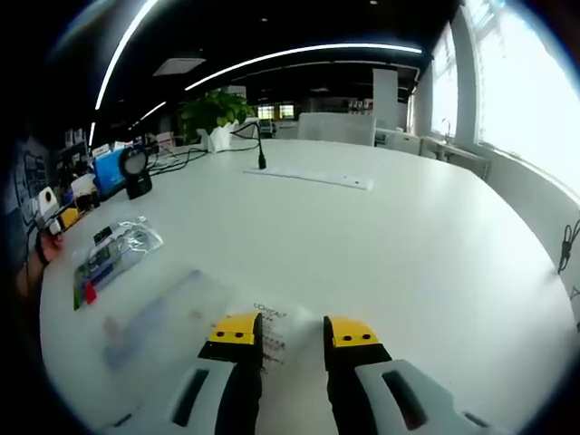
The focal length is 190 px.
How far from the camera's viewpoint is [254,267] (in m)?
0.17

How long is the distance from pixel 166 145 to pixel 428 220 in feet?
5.04

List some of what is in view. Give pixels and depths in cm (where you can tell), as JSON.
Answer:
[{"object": "long flat strip", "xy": [313, 178], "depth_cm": 37.7}, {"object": "green plant", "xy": [215, 111], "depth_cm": 66.9}, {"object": "clear packet", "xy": [177, 313]}, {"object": "small black stand", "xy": [261, 162], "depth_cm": 43.1}]

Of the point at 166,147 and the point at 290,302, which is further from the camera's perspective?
the point at 166,147

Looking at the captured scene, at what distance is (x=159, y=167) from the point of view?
637 millimetres

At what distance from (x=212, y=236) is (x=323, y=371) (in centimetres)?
18.6

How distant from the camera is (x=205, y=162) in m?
0.59

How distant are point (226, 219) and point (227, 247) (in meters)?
0.06

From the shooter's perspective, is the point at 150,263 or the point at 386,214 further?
the point at 386,214

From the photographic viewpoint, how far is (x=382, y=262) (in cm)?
16.9

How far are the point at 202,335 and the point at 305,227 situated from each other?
0.524 ft

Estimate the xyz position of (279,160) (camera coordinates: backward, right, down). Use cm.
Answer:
(-51.7, -6.3, -17.6)

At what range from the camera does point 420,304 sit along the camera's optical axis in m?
0.12

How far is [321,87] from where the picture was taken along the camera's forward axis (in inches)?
182.22

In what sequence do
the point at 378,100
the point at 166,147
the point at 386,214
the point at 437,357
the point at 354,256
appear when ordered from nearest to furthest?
1. the point at 437,357
2. the point at 354,256
3. the point at 386,214
4. the point at 166,147
5. the point at 378,100

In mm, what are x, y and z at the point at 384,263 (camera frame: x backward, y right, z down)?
(-168, 79, 38)

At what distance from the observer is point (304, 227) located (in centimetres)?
22.5

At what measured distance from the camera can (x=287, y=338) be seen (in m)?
0.11
